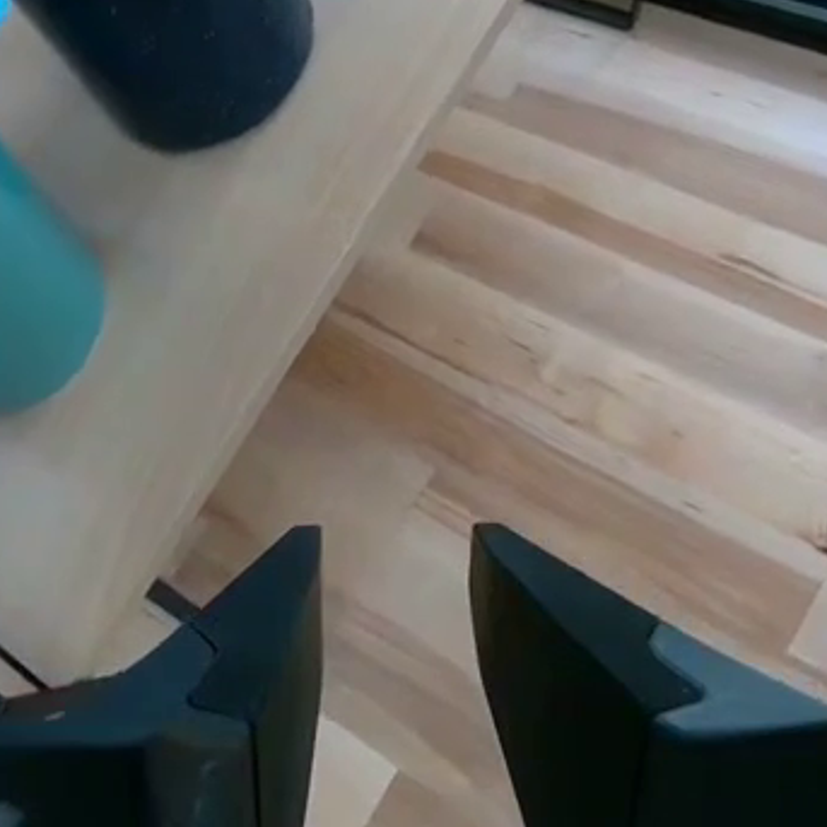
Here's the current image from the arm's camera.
Question: what sideways move puts the gripper in line with the black speckled mug?
[1] 0.055 m to the right
[2] 0.055 m to the left
Answer: [2] 0.055 m to the left

Question: Would the gripper still be short of the black speckled mug after advancing 0.07 m in the direction it points?
[1] Yes
[2] No
Answer: [1] Yes

